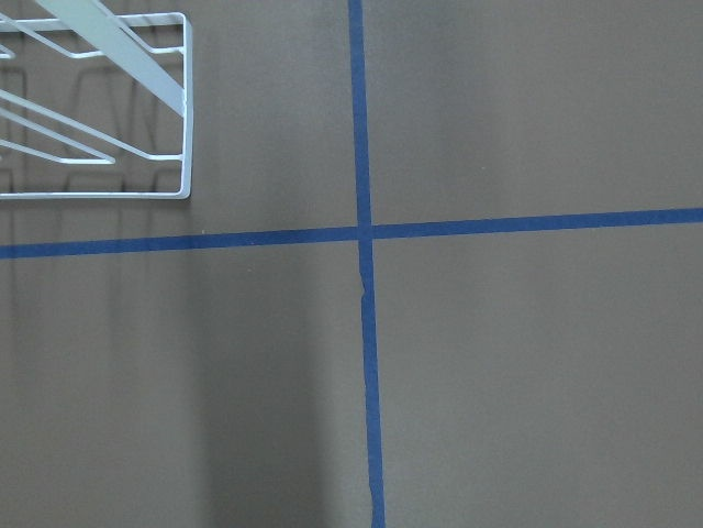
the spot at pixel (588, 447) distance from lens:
347 mm
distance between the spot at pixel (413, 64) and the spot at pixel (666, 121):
181 mm
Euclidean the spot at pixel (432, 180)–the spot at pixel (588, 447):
212 mm
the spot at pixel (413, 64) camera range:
364 mm
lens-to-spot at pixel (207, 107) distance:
370 mm
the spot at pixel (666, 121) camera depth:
353 mm
